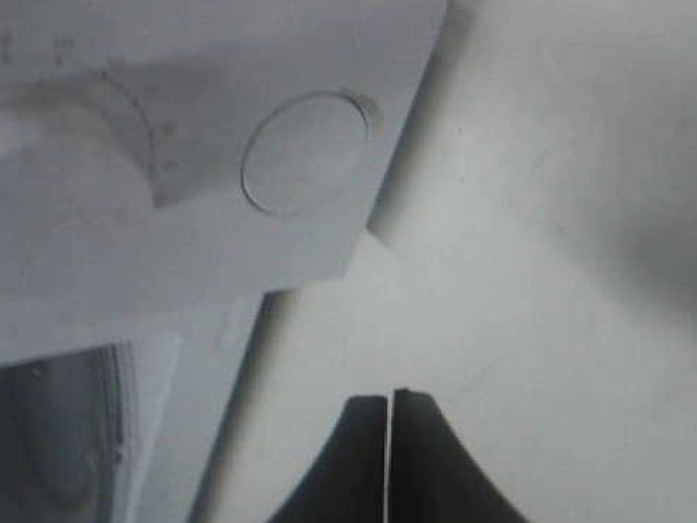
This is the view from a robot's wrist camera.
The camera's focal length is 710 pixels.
[request] What's the distance between the round door button at (307,150) and the knob at (34,219)?
[reply] It's about 0.067 m.
[request] Work out how far the round door button at (307,150) is from the camera's viewpoint.
[reply] 0.173 m or so.
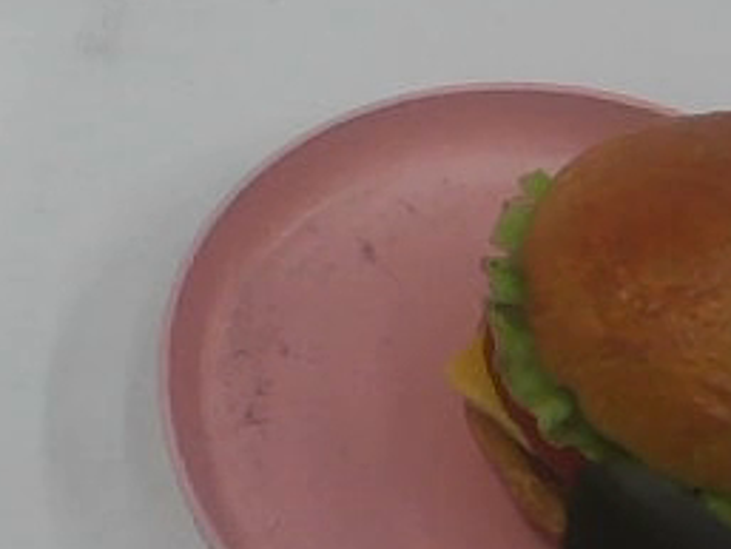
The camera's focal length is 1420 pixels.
[request] What's the distance between pixel (243,425) and the pink plate at (337,402)?
[reply] It's about 0.027 m.
[request] Work out how far the pink plate at (337,402) is from the camera's viewpoint.
[reply] 0.401 m or so.
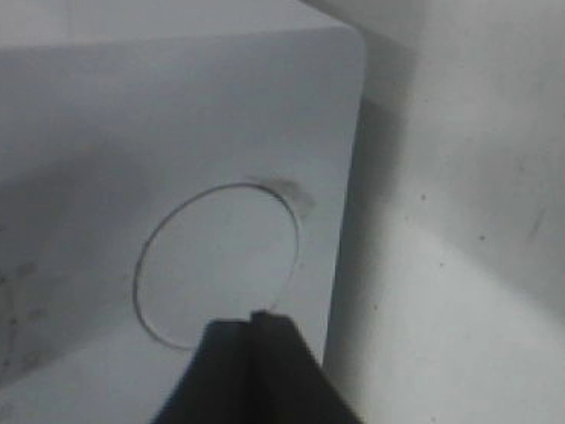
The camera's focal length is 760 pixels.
[request] What's the distance between the round button at (217,264) and pixel (82,192)?
[reply] It's about 0.032 m.
[request] Work out how far pixel (98,337) is from the camera's viewpoint.
[reply] 0.140 m or so.
